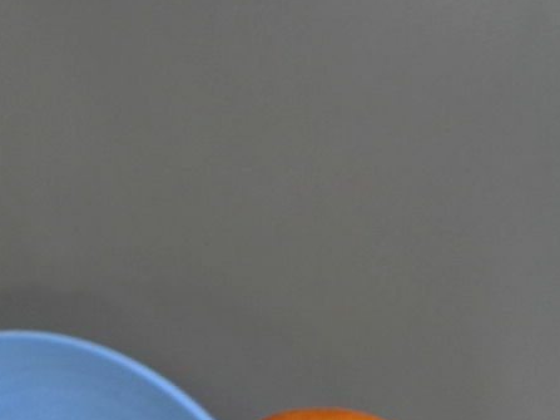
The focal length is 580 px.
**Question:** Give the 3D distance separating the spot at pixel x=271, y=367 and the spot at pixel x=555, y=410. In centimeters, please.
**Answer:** 11.0 centimeters

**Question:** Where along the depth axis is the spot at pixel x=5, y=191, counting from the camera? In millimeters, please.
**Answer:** 266 millimeters

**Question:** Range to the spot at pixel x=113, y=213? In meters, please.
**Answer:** 0.256 meters

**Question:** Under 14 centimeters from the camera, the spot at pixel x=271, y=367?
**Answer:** No

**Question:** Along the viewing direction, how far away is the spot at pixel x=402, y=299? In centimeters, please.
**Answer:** 23.2 centimeters

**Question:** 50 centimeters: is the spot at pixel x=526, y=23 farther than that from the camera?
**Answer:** No

